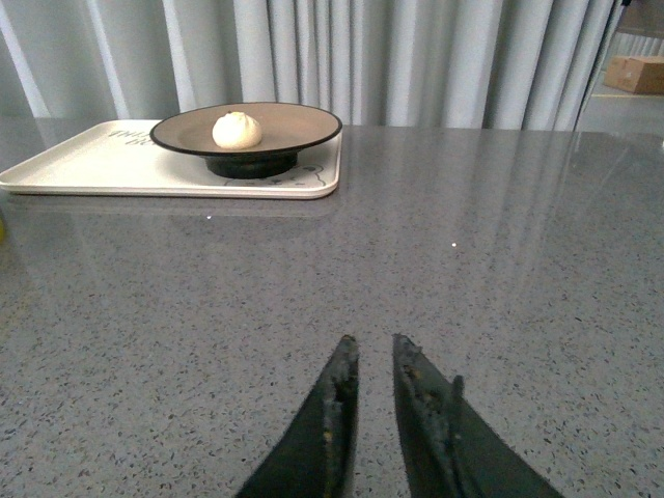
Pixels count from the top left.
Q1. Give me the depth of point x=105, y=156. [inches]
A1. approx. 21.4 inches

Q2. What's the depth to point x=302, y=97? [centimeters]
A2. approx. 68.7 centimeters

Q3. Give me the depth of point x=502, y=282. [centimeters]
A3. approx. 31.1 centimeters

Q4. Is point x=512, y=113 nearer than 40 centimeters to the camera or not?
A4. no

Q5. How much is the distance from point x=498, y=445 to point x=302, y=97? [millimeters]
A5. approx. 691 millimeters

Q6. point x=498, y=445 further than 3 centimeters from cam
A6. yes

